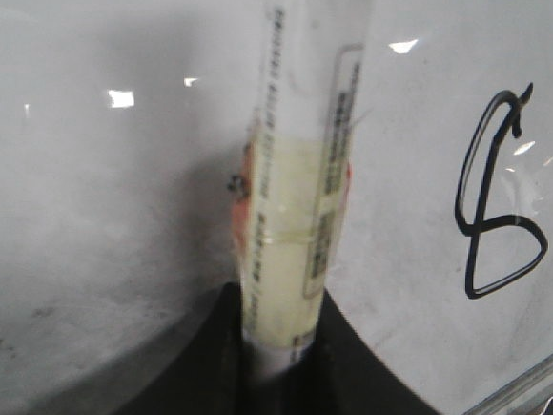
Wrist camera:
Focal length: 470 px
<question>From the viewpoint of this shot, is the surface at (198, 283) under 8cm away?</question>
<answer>No</answer>
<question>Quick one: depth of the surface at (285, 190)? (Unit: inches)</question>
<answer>3.0in</answer>
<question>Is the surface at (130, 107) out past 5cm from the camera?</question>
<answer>Yes</answer>
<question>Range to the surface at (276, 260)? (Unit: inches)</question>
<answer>3.3in</answer>
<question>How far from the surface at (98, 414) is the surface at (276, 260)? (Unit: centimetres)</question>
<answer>7.0cm</answer>
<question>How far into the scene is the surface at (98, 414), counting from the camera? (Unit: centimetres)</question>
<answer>11.9cm</answer>
